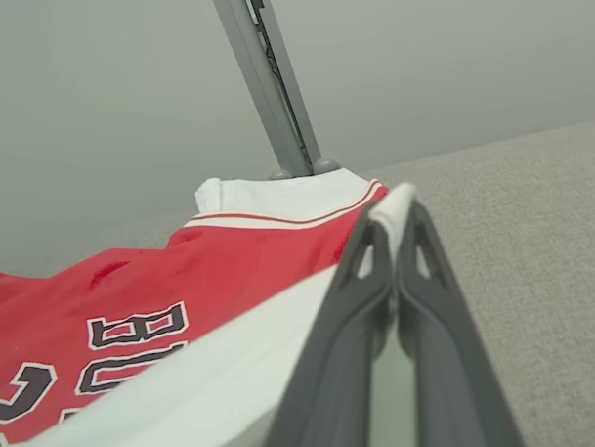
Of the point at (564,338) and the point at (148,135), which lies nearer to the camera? The point at (564,338).
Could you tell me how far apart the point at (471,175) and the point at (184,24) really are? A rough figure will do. Approximately 447 mm.
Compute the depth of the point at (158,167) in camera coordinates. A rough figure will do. Approximately 745 mm.
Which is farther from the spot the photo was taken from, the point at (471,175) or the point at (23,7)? The point at (23,7).
